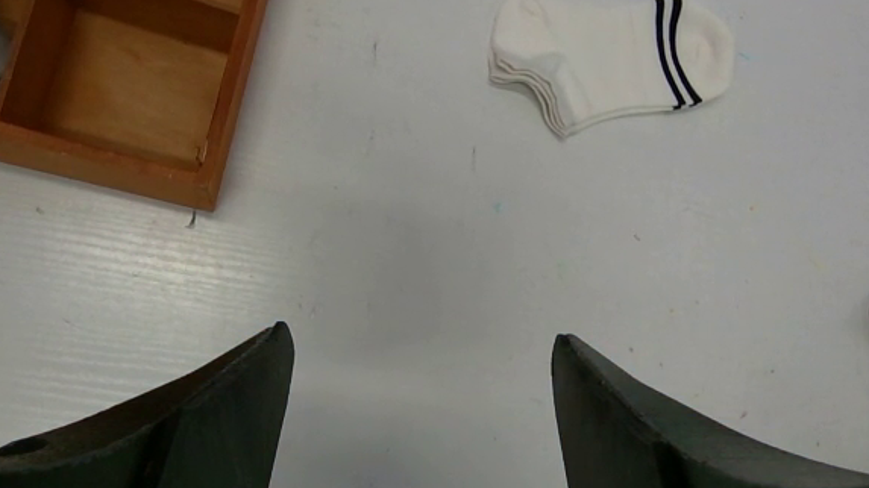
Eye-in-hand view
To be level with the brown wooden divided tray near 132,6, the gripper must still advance 206 mm.
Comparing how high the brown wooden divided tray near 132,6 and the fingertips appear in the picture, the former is higher.
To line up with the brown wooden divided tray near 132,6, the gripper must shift left.
